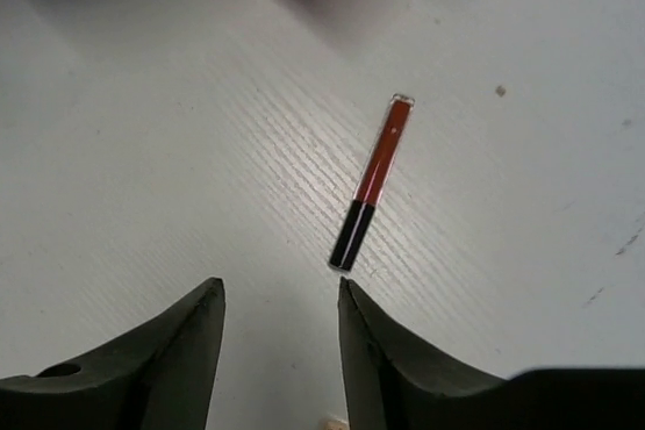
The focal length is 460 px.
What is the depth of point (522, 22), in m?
0.264
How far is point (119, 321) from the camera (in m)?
0.262
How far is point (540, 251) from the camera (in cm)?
25.4
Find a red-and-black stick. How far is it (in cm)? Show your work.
Position in the image: (372, 198)
Edges: (338, 270), (406, 97)
Apparent span = sqrt((406 - 338)**2 + (270 - 97)**2) = 186 px
Physical span ~ 10.7 cm
Distance from the camera = focal length * physical span / apparent span = 460 * 10.7 / 186 = 26.5 cm
